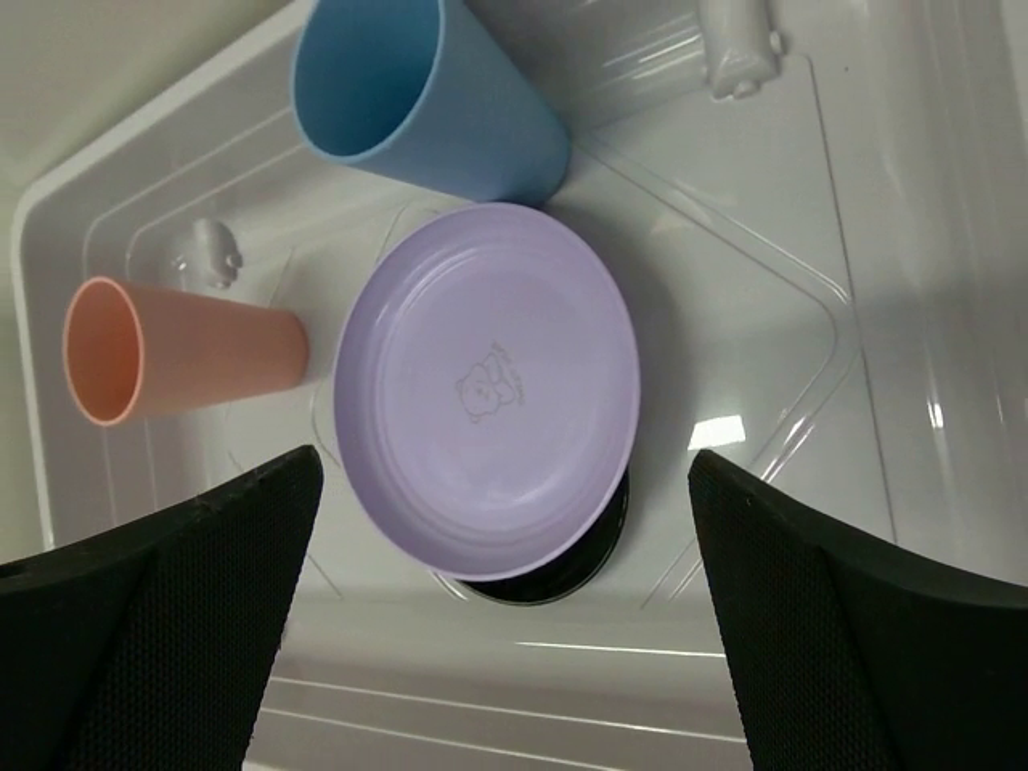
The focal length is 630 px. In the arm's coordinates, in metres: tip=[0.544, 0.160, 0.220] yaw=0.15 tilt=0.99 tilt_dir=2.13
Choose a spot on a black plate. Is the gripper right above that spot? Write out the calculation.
Black plate: at (562, 577)
Spot straight below the gripper: (721, 420)
Error right in the image ≈ -0.080 m
Error up in the image ≈ -0.086 m
Image right, in the arm's axes = (cos(yaw), sin(yaw)) = (cos(0.15), sin(0.15)) = (0.989, 0.149)
Image up, in the arm's axes = (-sin(yaw), cos(yaw)) = (-0.149, 0.989)
Move = error right × image right + error up × image up = -0.080 × (0.989, 0.149) + (-0.086) × (-0.149, 0.989) = (-0.066, -0.097) m
New position = tip + move = (0.544, 0.160) + (-0.066, -0.097) = (0.478, 0.063) m
Distance to move = √((-0.066)² + (-0.097)²) = 0.117 m
Lined up (within 0.02 m)? 0.117 ≥ 0.02, so no
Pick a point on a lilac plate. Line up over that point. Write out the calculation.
Lilac plate: at (487, 368)
Spot straight below the gripper: (721, 420)
Error right in the image ≈ -0.127 m
Error up in the image ≈ 0.026 m
Image right, in the arm's axes = (cos(yaw), sin(yaw)) = (cos(0.15), sin(0.15)) = (0.989, 0.149)
Image up, in the arm's axes = (-sin(yaw), cos(yaw)) = (-0.149, 0.989)
Move = error right × image right + error up × image up = -0.127 × (0.989, 0.149) + 0.026 × (-0.149, 0.989) = (-0.129, 0.007) m
New position = tip + move = (0.544, 0.160) + (-0.129, 0.007) = (0.415, 0.167) m
Distance to move = √((-0.129)² + 0.007²) = 0.129 m
Lined up already (within 0.02 m)? 0.129 ≥ 0.02, so no
